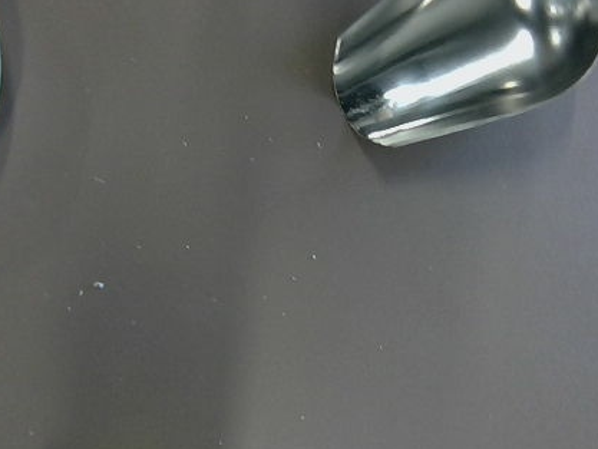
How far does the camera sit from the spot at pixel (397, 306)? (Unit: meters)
0.370 meters
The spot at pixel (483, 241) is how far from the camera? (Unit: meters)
0.371 meters
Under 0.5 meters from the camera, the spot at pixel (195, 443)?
yes
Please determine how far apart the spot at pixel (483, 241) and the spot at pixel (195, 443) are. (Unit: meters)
0.194 meters
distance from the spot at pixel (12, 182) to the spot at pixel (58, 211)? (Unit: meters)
0.031 meters
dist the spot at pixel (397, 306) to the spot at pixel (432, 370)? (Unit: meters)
0.040 meters
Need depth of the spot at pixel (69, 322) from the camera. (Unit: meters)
0.372 meters
